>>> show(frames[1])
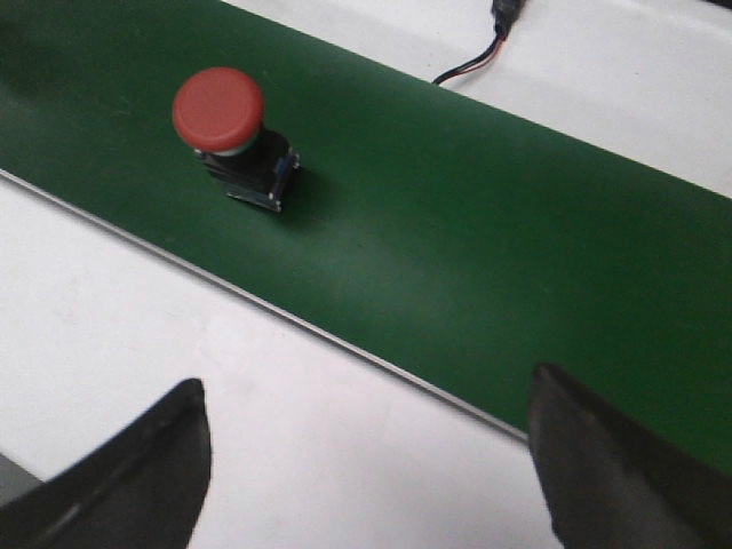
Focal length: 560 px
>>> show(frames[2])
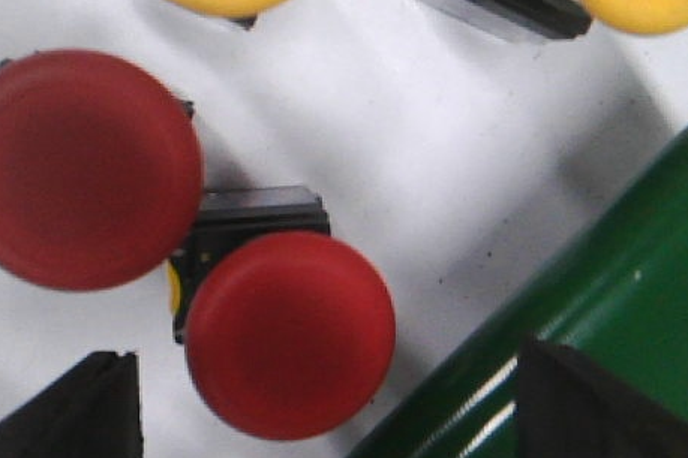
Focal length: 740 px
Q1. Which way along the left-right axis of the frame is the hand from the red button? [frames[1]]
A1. right

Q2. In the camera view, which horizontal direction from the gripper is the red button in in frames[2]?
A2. left

